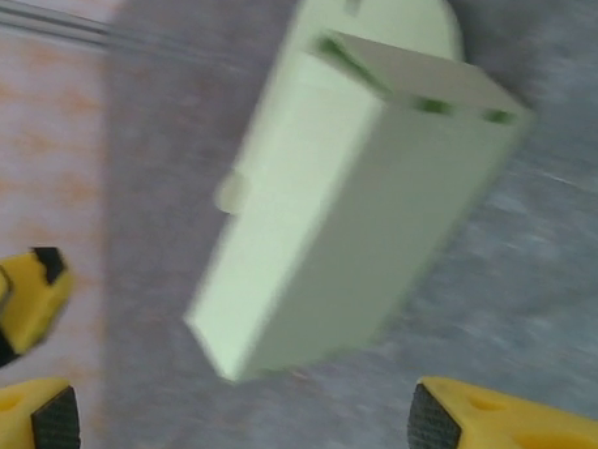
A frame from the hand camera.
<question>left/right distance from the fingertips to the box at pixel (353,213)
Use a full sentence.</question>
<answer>The side offset from the fingertips to the box at pixel (353,213) works out to 4.2 centimeters right.</answer>
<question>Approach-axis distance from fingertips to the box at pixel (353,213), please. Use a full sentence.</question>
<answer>In the gripper's forward direction, the gap from the tips to the box at pixel (353,213) measures 10.3 centimeters.</answer>
